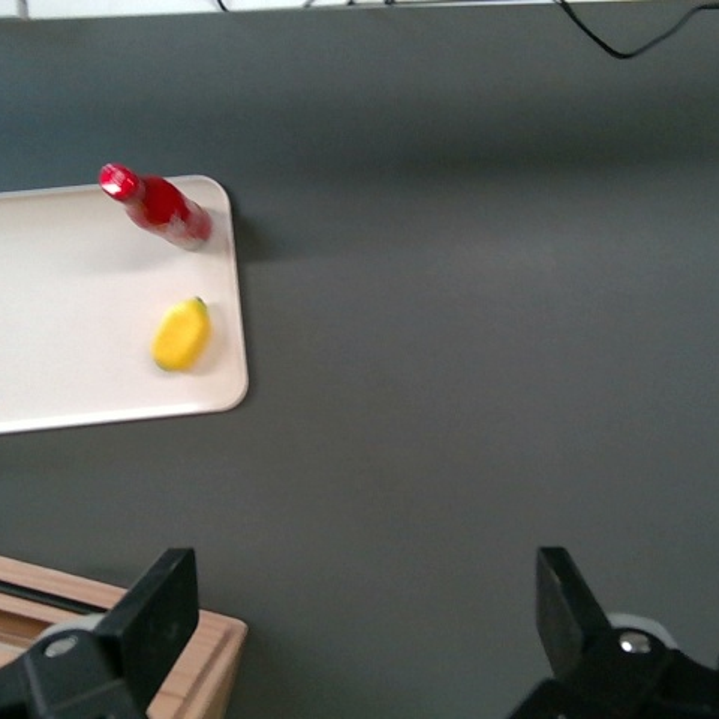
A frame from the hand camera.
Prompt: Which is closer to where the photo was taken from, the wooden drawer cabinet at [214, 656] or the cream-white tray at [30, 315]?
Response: The wooden drawer cabinet.

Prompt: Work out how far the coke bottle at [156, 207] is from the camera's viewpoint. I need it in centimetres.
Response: 52.6 centimetres.

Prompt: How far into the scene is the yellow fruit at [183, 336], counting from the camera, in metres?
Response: 0.630 metres.

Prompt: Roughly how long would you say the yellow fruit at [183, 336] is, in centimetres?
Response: 8.7 centimetres.

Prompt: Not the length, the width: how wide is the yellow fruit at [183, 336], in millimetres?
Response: 54 millimetres.

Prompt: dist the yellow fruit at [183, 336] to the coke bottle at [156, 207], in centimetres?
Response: 15.4 centimetres.

